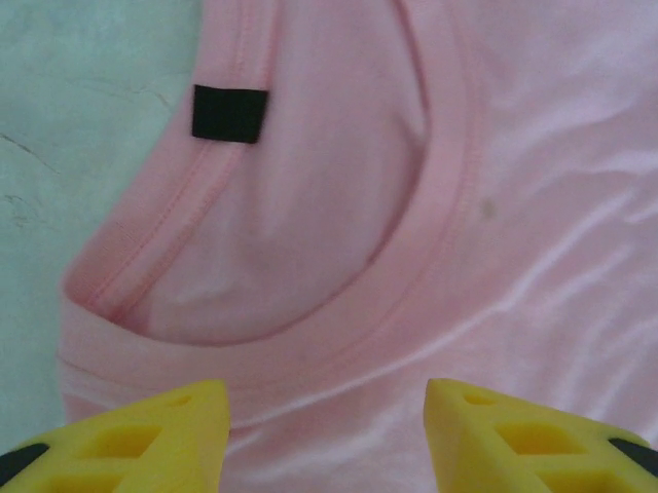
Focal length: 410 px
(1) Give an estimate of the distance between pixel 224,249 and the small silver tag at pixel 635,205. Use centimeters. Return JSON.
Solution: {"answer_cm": null}
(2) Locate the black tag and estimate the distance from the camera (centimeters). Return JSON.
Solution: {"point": [229, 113], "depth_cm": 12.3}
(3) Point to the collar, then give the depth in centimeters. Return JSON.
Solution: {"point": [452, 205], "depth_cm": 14.0}
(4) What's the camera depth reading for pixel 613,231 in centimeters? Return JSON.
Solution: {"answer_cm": 15.3}
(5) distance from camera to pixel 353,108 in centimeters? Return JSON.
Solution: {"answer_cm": 13.1}
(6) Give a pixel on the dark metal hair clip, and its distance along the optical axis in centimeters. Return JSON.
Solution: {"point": null, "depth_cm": null}
